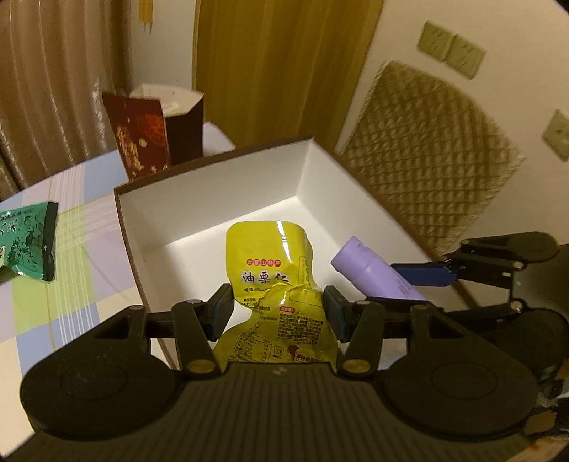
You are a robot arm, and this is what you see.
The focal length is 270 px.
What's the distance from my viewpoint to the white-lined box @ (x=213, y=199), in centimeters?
Approximately 30.6 centimetres.
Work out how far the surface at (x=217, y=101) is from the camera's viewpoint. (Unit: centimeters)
Approximately 48.3 centimetres.
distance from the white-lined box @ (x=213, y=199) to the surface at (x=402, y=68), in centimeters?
Approximately 57.3 centimetres.
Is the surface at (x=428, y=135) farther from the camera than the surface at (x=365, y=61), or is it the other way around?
The surface at (x=365, y=61).
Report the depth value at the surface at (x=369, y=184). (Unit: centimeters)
Approximately 28.4 centimetres.
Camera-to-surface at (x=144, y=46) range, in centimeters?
Approximately 63.2 centimetres.
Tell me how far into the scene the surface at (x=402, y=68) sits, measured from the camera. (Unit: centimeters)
Approximately 52.6 centimetres.
